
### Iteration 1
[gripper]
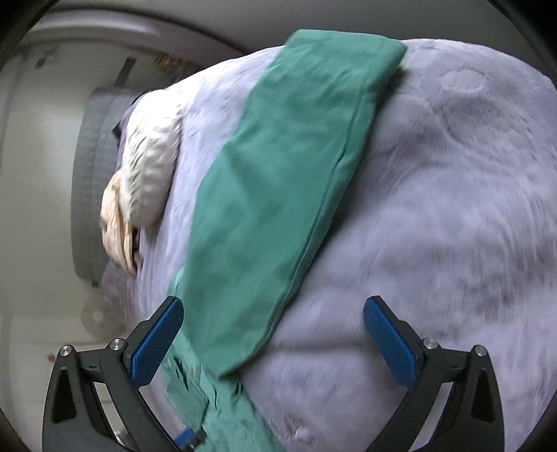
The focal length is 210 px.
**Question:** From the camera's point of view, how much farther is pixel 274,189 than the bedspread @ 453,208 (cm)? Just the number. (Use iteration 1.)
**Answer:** 9.5

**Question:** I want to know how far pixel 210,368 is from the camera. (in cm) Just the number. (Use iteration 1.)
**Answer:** 26.2


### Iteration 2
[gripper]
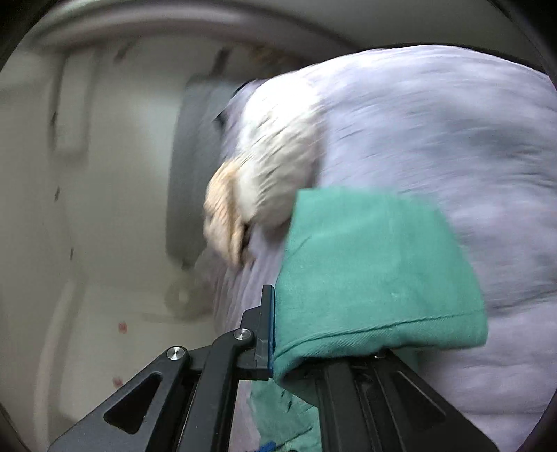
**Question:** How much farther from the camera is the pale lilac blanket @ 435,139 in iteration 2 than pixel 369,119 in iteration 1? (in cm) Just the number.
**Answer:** 3.5


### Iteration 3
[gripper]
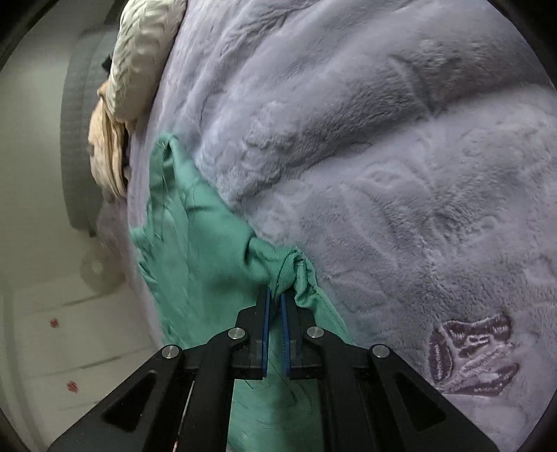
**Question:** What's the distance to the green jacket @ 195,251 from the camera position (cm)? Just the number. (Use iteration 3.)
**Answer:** 17.7

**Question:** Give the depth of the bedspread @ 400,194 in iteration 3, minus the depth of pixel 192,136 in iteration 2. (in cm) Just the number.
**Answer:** -130.1

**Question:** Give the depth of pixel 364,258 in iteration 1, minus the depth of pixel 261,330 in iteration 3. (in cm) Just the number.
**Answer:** 4.5

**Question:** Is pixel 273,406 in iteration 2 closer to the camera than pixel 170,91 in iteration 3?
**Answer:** nope

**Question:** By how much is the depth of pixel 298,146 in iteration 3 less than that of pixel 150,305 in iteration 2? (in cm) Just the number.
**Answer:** 216.8

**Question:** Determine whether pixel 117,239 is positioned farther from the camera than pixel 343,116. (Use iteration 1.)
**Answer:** yep

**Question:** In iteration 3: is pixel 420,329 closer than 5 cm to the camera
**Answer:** nope

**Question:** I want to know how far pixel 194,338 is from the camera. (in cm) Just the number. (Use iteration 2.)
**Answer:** 221.0

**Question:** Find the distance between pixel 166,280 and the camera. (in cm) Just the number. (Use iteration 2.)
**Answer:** 227.2

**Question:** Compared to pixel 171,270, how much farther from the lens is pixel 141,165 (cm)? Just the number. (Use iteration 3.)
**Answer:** 14.3

